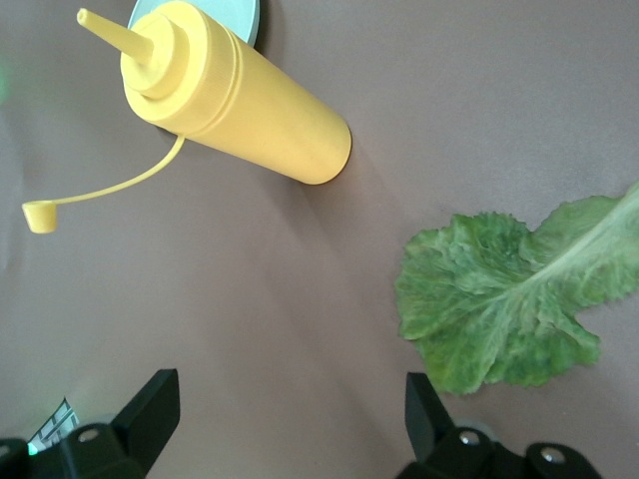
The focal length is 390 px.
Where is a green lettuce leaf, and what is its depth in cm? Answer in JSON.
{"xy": [491, 291], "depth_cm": 24.6}
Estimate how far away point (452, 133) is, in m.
0.279
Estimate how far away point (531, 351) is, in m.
0.244
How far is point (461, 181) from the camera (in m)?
0.274
